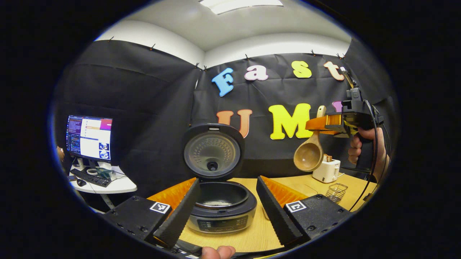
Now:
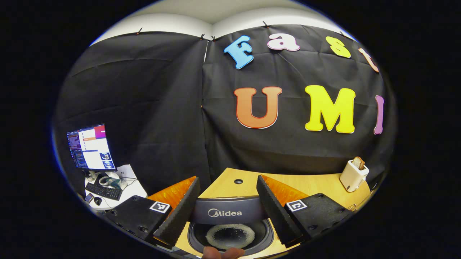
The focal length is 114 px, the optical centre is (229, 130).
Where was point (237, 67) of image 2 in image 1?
[221, 94]
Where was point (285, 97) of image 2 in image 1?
[254, 116]
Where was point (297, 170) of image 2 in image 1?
[270, 174]
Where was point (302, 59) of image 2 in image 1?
[268, 86]
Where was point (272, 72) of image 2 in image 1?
[245, 98]
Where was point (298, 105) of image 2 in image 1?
[264, 121]
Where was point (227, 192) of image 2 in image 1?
hidden
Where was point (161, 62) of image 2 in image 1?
[163, 83]
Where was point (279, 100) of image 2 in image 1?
[250, 119]
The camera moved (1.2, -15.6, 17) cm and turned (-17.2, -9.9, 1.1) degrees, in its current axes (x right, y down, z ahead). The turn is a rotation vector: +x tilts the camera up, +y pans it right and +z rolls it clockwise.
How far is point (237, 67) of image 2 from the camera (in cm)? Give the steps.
In image 1: (221, 94)
Lens distortion: too large to triangulate
Estimated depth ≈ 67.7 cm
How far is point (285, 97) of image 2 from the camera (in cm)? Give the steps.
In image 1: (254, 116)
Lens distortion: too large to triangulate
Estimated depth ≈ 55.5 cm
